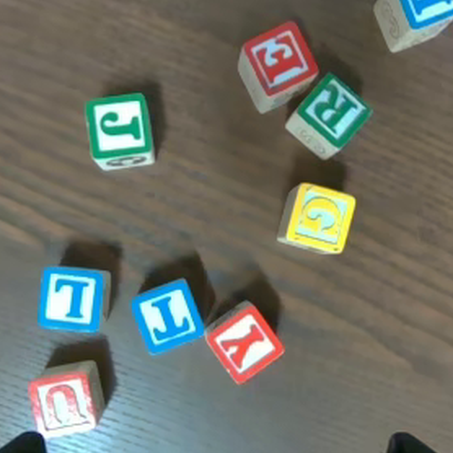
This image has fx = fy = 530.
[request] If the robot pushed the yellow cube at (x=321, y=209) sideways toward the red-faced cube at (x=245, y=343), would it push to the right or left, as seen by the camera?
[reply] left
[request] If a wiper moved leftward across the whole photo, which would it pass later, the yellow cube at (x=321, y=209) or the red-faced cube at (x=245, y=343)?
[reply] the red-faced cube
